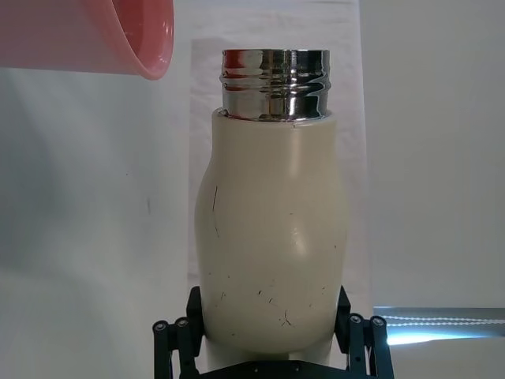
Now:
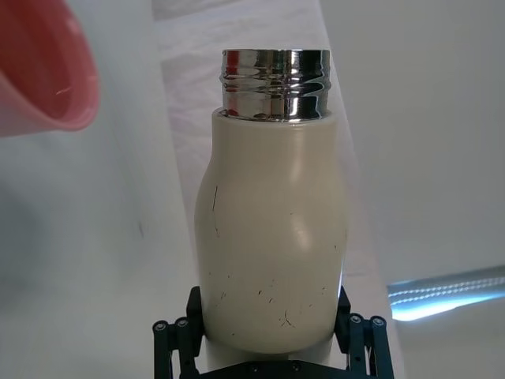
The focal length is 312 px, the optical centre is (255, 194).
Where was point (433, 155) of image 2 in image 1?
[445, 185]
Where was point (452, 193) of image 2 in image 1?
[457, 225]
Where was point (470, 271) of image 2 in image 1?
[461, 306]
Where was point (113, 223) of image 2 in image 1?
[128, 199]
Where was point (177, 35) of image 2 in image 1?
[211, 17]
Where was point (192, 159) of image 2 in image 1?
[206, 147]
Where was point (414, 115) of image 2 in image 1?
[433, 142]
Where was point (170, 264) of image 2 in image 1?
[172, 252]
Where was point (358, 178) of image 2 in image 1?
[373, 195]
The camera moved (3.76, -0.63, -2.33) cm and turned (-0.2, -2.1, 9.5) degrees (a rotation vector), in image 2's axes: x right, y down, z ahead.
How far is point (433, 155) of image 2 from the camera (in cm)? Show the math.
Match in image 1: (445, 185)
Lens distortion: small
Corrected for the turn = (445, 185) rotated by (0.2, 2.1, -9.5) degrees = (457, 151)
Parallax in x = 457 − 433 = 24 px
Pixels from centre = 457 − 255 = 202 px
Depth = (focal length × move right − pixels from centre × move ahead) / parallax = (312 × 3.76 − 202 × (-2.33)) / 24 = (1173.12 − (-470.66)) / 24 = 1643.78 / 24 = 68.5 cm
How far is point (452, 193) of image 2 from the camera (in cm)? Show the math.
Match in image 1: (457, 225)
Lens distortion: small
Corrected for the turn = (457, 225) rotated by (0.2, 2.1, -9.5) degrees = (476, 189)
Parallax in x = 476 − 452 = 24 px
Pixels from centre = 476 − 255 = 221 px
Depth = (focal length × move right − pixels from centre × move ahead) / parallax = (312 × 3.76 − 221 × (-2.33)) / 24 = (1173.12 − (-514.93)) / 24 = 1688.05 / 24 = 70.3 cm
